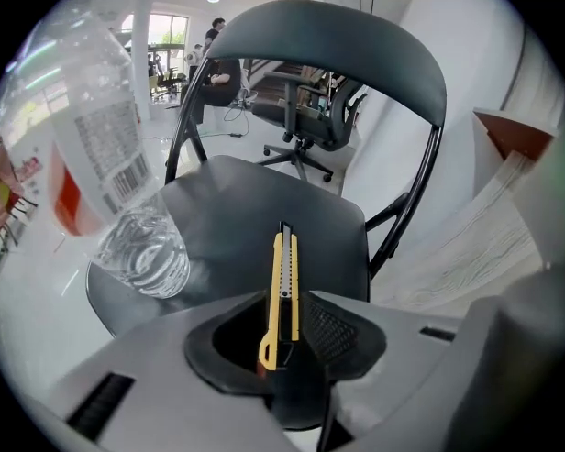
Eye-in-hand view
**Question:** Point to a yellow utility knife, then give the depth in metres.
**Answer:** (285, 270), 0.148 m

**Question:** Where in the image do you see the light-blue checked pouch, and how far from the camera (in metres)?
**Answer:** This photo doesn't show any light-blue checked pouch.

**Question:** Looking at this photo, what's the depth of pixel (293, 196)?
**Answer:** 0.253 m

